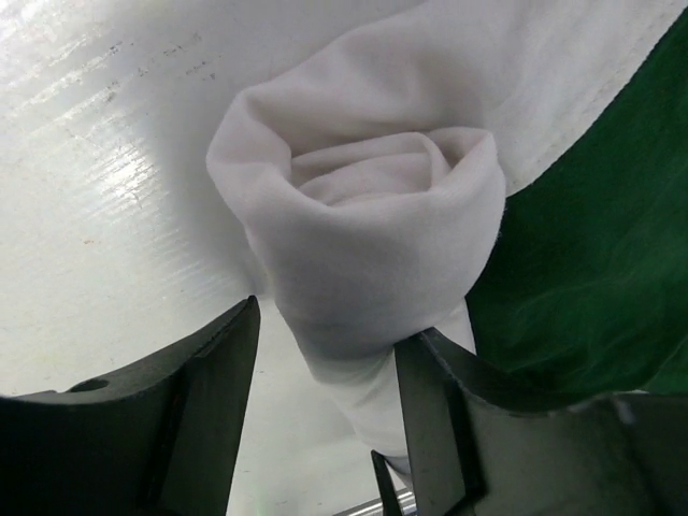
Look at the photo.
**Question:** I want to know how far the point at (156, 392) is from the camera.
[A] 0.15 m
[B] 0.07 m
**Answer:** [B]

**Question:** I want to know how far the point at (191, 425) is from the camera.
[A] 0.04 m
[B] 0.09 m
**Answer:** [B]

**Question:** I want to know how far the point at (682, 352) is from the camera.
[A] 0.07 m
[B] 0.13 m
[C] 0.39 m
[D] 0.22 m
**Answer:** [D]

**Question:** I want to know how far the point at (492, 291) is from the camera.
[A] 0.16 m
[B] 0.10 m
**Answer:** [A]

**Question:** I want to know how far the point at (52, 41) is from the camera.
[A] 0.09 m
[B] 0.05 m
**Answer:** [A]

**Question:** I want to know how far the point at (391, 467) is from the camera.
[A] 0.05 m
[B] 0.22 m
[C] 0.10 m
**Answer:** [B]

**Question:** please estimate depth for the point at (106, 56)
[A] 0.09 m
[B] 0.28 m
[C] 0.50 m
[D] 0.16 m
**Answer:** [A]

